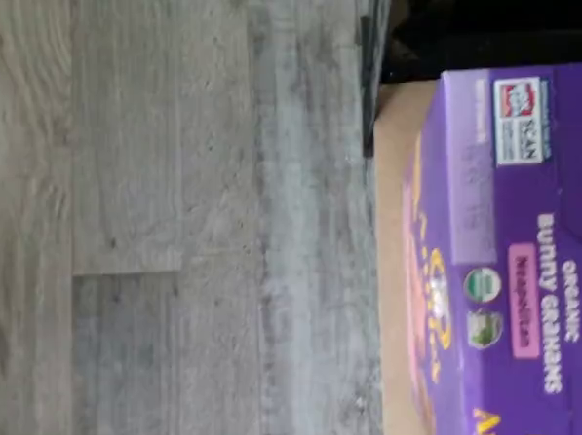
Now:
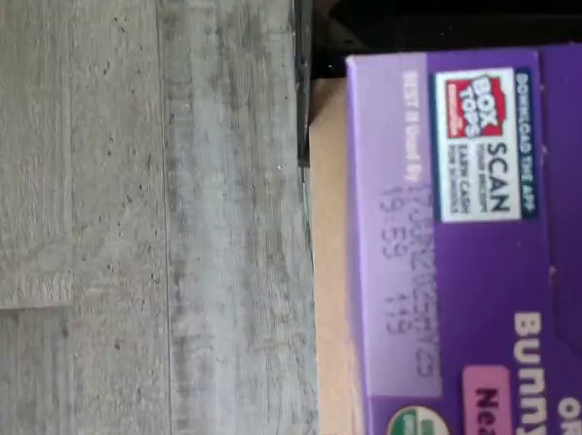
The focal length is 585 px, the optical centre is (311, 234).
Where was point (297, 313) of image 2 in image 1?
[361, 279]
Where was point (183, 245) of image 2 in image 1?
[268, 222]
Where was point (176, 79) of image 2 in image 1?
[264, 87]
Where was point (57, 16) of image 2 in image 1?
[168, 38]
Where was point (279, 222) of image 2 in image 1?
[347, 203]
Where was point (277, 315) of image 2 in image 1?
[344, 280]
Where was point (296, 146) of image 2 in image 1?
[362, 139]
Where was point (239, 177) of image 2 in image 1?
[313, 166]
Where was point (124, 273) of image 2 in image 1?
[222, 245]
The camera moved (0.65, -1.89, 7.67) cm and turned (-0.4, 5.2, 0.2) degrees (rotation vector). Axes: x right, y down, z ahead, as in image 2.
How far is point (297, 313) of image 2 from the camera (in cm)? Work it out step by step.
Match in image 1: (361, 279)
Lens distortion: small
Without the rotation = (361, 279) rotated by (0.4, -5.2, -0.2) degrees = (308, 275)
Disparity in y = 275 - 313 = -38 px
Pixels from centre = 275 - 234 = 41 px
Depth = (focal length * move down - pixels from centre * move ahead) / disparity = (585 * (-1.89) - 41 * 7.67) / (-38) = (-1105.65 - 314.47) / (-38) = -1420.12 / (-38) = 37.4 cm
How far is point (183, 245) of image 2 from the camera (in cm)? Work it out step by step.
Match in image 1: (268, 222)
Lens distortion: small
Without the rotation = (268, 222) rotated by (0.4, -5.2, -0.2) degrees = (214, 218)
Disparity in x = 214 - 183 = 31 px
Pixels from centre = 214 - 311 = -97 px
Depth = (focal length * move right - pixels from centre * move ahead) / disparity = (585 * 0.65 - (-97) * 7.67) / 31 = (380.25 - (-743.99)) / 31 = 1124.24 / 31 = 36.3 cm
